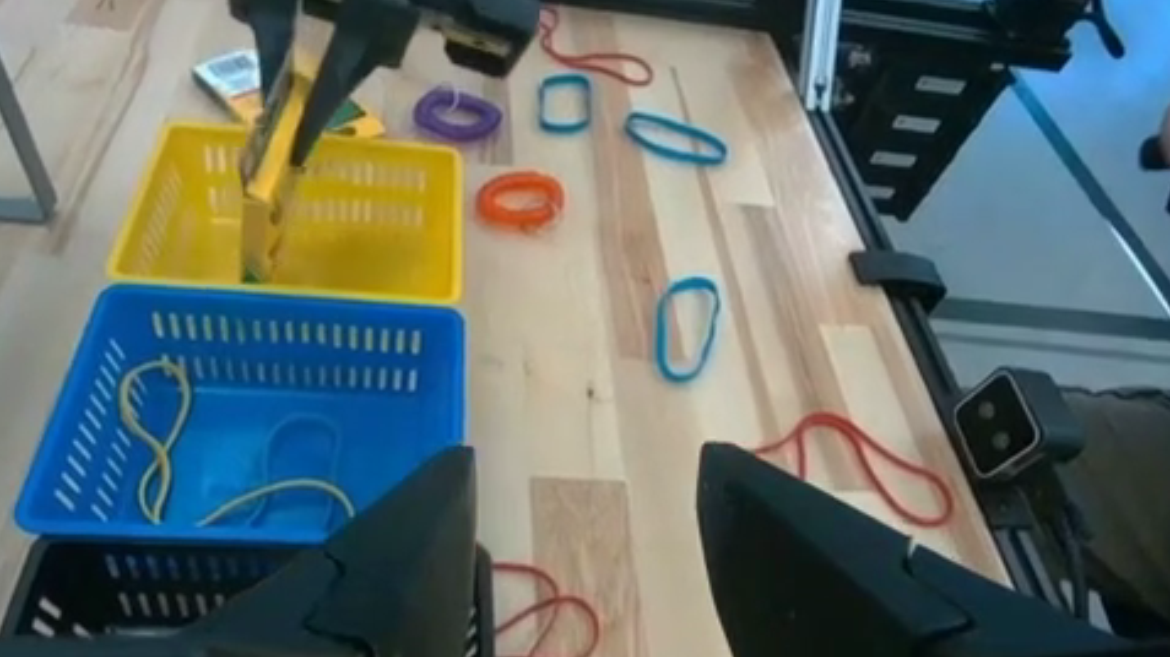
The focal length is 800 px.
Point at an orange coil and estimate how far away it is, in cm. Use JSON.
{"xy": [528, 185], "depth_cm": 50.1}
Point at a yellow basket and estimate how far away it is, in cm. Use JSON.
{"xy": [376, 248], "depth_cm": 44.6}
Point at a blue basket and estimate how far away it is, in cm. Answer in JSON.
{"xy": [327, 378], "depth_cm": 37.7}
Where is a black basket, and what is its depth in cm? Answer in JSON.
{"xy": [96, 589], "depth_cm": 28.4}
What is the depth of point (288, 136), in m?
0.33
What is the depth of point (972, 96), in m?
0.73
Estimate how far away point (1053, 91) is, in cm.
249.4
